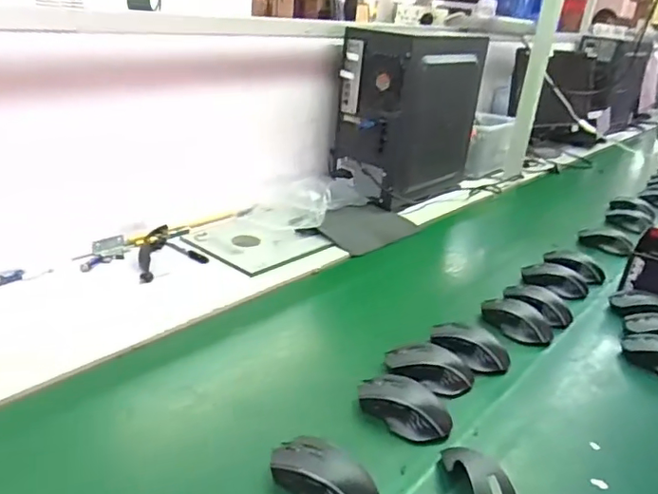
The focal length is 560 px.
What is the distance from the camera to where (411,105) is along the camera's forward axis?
3.901ft

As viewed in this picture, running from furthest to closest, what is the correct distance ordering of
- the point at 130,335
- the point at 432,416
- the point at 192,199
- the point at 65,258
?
the point at 192,199
the point at 65,258
the point at 130,335
the point at 432,416

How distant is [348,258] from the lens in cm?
107.5

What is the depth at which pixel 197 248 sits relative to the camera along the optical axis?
1040 mm

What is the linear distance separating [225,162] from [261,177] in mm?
88

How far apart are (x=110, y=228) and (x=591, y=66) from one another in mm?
1834

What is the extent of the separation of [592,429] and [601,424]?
0.02 metres

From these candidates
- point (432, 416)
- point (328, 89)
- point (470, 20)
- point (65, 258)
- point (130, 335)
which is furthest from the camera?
point (470, 20)

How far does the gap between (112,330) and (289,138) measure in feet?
1.97

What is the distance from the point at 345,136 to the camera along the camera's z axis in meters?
1.30

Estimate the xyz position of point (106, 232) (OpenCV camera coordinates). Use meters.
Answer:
(-0.404, -0.027, 1.018)

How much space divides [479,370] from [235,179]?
25.99 inches

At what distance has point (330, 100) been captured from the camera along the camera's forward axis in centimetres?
129.0

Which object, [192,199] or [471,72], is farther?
[471,72]

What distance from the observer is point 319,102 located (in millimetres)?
1275

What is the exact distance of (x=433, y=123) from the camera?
4.178ft

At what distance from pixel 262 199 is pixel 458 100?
1.732 feet

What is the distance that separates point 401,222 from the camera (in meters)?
1.23

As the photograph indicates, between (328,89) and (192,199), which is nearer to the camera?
(192,199)

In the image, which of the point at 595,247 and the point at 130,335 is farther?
the point at 595,247

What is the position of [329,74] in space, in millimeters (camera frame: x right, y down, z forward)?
(2, -389, 1263)

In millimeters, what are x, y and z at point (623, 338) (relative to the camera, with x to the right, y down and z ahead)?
(459, 143, 873)

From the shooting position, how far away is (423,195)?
135.7cm
